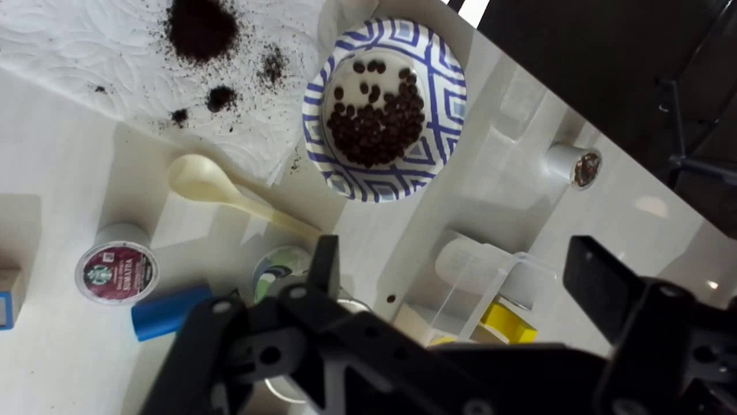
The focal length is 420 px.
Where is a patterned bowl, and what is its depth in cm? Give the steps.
Location: (392, 41)
Edge pixels: (334, 189), (435, 34)
Apparent size = sqrt((435 - 334)**2 + (189 - 34)**2) = 185 px
Real size ~ 14.7 cm
Depth = focal length * real size / apparent size = 420 * 14.7 / 185 = 33.4 cm
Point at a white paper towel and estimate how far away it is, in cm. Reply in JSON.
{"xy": [83, 45], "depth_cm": 27.5}
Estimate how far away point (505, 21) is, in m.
1.211
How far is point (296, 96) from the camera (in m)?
0.343
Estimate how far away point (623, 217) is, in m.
0.612
